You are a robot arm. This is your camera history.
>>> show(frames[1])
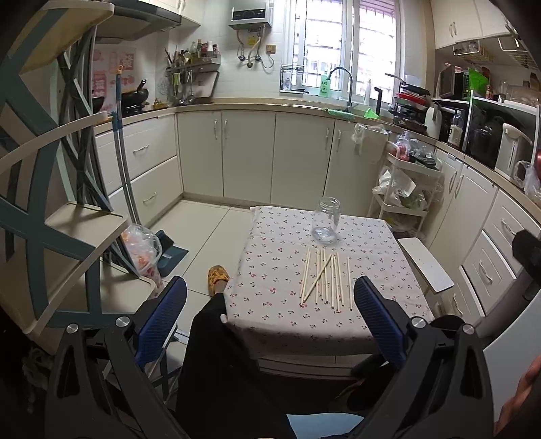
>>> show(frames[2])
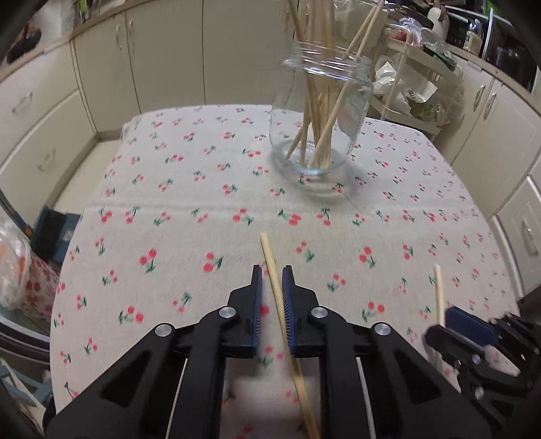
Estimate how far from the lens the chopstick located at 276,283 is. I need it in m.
Maybe 0.13 m.

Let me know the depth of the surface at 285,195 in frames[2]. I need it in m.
Looks like 0.18 m.

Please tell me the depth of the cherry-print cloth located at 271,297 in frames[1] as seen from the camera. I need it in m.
Depth: 0.47 m.

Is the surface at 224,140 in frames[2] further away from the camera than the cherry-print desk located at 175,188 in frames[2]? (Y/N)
Y

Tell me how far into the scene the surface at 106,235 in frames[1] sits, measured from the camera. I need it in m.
Looks like 0.25 m.

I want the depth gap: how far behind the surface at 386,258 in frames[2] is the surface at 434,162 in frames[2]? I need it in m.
Roughly 0.11 m farther from the camera.

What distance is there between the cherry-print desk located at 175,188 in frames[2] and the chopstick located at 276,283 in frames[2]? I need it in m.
The distance is about 0.12 m.

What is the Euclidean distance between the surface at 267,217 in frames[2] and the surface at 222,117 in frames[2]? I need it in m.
They're about 0.18 m apart.

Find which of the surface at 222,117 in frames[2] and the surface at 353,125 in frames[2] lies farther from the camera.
The surface at 222,117 in frames[2].

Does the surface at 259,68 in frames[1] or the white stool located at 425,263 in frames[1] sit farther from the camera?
My answer is the surface at 259,68 in frames[1].

